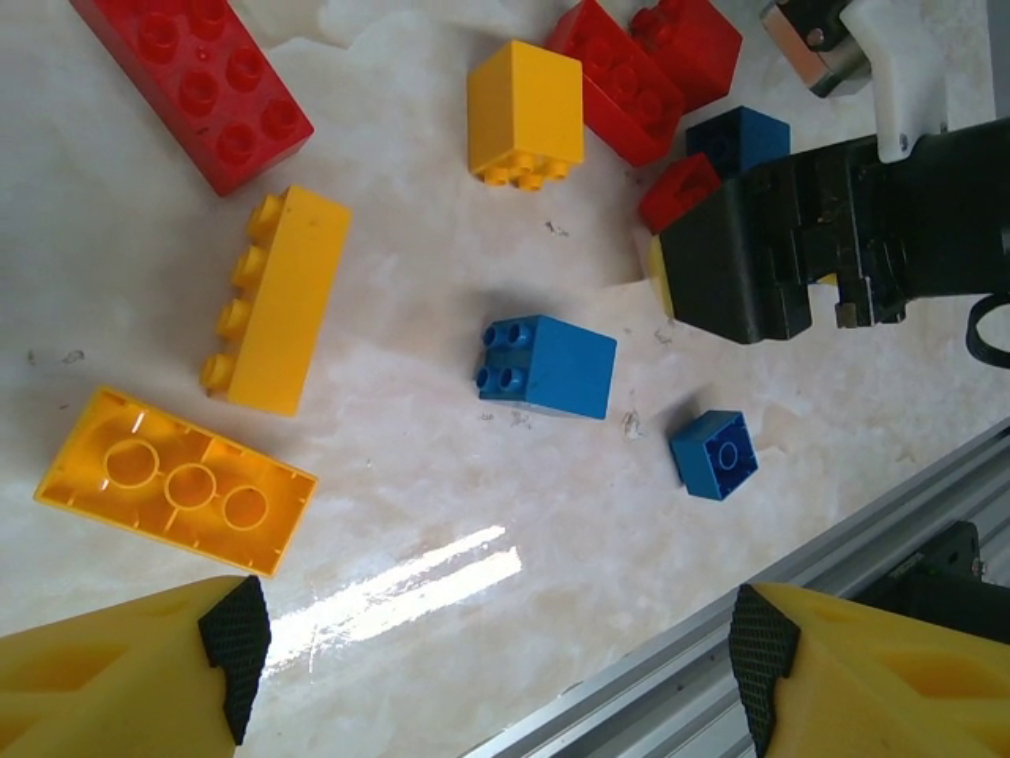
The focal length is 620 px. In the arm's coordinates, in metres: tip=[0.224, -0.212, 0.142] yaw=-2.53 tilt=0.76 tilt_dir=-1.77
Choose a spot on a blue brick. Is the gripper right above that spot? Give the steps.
Blue brick: pixel (742, 138)
Spot straight below the gripper: (292, 510)
Gap right in the image ≈ 0.195 m
Gap up in the image ≈ 0.154 m
Image right, in the arm's axes = (cos(yaw), sin(yaw)) = (cos(-2.53), sin(-2.53)) = (-0.819, -0.574)
Image up, in the arm's axes = (-sin(yaw), cos(yaw)) = (0.574, -0.819)
Move = gap right * image right + gap up * image up = 0.195 * (-0.819, -0.574) + 0.154 * (0.574, -0.819) = (-0.071, -0.238) m
Target = tip + move = (0.224, -0.212) + (-0.071, -0.238) = (0.153, -0.450) m
Distance to move = sqrt((-0.071)^2 + (-0.238)^2) = 0.248 m
Lined up (within 0.02 m)? 0.248 >= 0.02, so no
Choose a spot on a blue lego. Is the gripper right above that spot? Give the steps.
Blue lego: pixel (553, 363)
Spot straight below the gripper: (292, 510)
Gap right in the image ≈ 0.087 m
Gap up in the image ≈ 0.046 m
Image right, in the arm's axes = (cos(yaw), sin(yaw)) = (cos(-2.53), sin(-2.53)) = (-0.819, -0.574)
Image up, in the arm's axes = (-sin(yaw), cos(yaw)) = (0.574, -0.819)
Move = gap right * image right + gap up * image up = 0.087 * (-0.819, -0.574) + 0.046 * (0.574, -0.819) = (-0.045, -0.088) m
Target = tip + move = (0.224, -0.212) + (-0.045, -0.088) = (0.179, -0.300) m
Distance to move = sqrt((-0.045)^2 + (-0.088)^2) = 0.099 m
Lined up (within 0.02 m)? 0.099 >= 0.02, so no
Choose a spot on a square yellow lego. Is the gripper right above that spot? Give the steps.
Square yellow lego: pixel (524, 93)
Spot straight below the gripper: (292, 510)
Gap right in the image ≈ 0.073 m
Gap up in the image ≈ 0.141 m
Image right, in the arm's axes = (cos(yaw), sin(yaw)) = (cos(-2.53), sin(-2.53)) = (-0.819, -0.574)
Image up, in the arm's axes = (-sin(yaw), cos(yaw)) = (0.574, -0.819)
Move = gap right * image right + gap up * image up = 0.073 * (-0.819, -0.574) + 0.141 * (0.574, -0.819) = (0.021, -0.157) m
Target = tip + move = (0.224, -0.212) + (0.021, -0.157) = (0.245, -0.369) m
Distance to move = sqrt(0.021^2 + (-0.157)^2) = 0.158 m
Lined up (within 0.02 m)? 0.158 >= 0.02, so no
